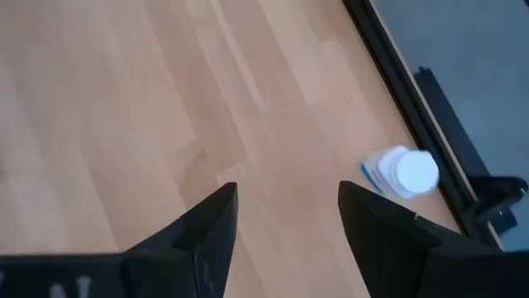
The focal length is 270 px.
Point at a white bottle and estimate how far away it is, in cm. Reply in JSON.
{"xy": [401, 170], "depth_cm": 24.2}
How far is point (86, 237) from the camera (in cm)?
32.2
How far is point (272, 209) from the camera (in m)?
0.32
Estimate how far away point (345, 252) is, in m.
0.32
